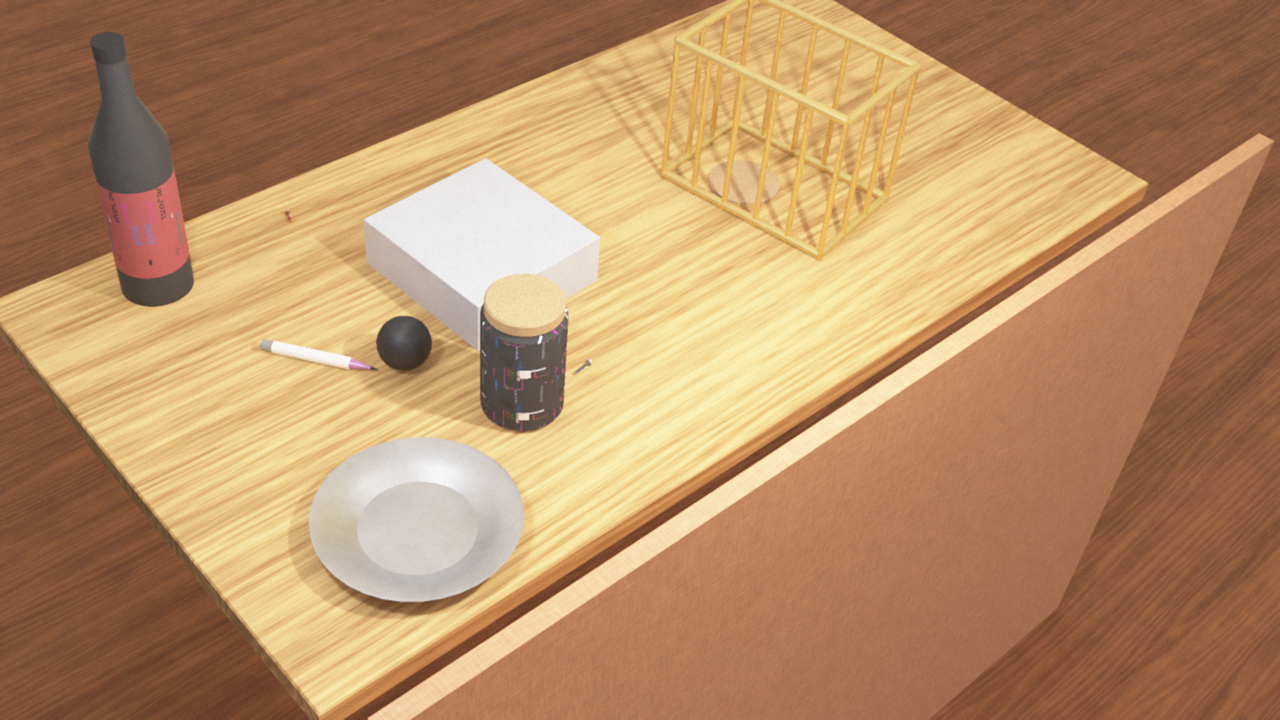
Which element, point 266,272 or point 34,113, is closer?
point 266,272

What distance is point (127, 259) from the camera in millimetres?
1471

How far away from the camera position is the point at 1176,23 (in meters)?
3.724

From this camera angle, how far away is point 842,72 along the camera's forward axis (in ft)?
5.513

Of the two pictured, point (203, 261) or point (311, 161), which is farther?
point (311, 161)

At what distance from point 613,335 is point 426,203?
0.843ft

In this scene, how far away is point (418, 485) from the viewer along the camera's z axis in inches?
53.49

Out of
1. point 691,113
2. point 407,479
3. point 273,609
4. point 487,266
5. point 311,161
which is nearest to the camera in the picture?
point 273,609

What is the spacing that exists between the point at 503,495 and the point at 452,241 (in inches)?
12.83

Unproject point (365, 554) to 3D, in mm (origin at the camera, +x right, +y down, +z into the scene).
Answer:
(-250, 177, 1295)

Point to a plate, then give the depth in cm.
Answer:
(416, 519), 132.9 cm

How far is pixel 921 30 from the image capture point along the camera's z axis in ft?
11.807

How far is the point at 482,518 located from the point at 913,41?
2.555 meters

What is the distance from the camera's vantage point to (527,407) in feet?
4.576

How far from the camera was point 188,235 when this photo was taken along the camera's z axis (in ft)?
5.257

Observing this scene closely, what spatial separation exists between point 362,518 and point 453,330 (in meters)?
0.271

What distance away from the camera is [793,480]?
4.165ft

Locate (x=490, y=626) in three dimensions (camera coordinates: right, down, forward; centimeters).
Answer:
(-23.1, 41.2, 220.1)

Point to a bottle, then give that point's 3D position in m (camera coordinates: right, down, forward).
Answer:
[137,186], at (-0.496, -0.171, 1.407)
